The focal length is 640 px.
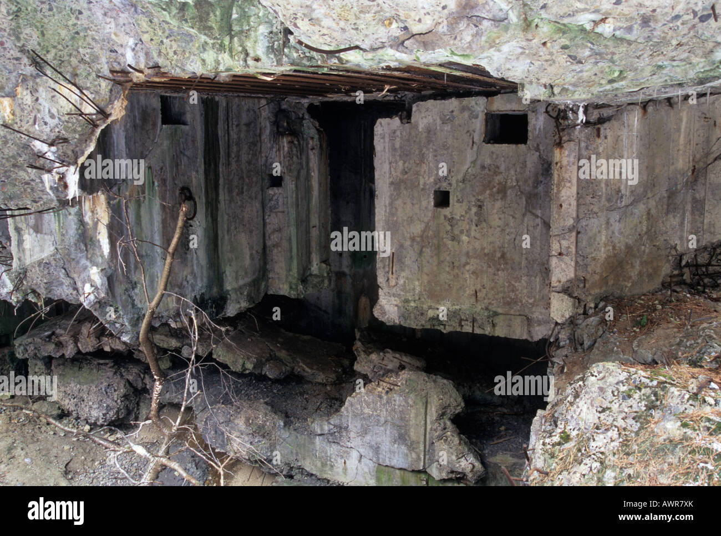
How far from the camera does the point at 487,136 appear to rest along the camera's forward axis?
21.0ft

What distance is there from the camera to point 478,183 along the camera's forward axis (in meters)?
6.42

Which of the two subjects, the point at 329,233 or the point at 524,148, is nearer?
the point at 524,148

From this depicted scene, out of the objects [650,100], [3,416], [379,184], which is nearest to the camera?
[650,100]

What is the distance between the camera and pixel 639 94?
4.64 meters

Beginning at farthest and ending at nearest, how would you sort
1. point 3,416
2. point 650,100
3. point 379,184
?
point 3,416
point 379,184
point 650,100

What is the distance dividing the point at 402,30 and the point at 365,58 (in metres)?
0.39

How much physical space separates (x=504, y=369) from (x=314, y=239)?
3014 mm

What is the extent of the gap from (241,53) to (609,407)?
10.5 ft

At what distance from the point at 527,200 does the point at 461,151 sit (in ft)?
2.70

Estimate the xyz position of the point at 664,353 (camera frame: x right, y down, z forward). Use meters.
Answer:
(2.32, 0.65, 4.86)

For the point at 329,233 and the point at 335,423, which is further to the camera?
the point at 329,233

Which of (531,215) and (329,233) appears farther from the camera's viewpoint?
(329,233)

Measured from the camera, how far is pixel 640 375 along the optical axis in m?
4.05

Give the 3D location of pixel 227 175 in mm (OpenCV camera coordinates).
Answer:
(-1562, -1092, 7484)

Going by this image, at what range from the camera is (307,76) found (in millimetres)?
4809

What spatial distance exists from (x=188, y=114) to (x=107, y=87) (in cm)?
207

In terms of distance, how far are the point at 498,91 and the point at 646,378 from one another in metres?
3.28

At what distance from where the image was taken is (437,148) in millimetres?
6523

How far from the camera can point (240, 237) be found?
7734 mm

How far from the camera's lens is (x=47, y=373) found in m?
8.35

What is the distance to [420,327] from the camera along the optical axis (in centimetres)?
691

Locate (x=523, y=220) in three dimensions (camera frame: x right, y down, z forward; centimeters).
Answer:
(162, -48, 634)
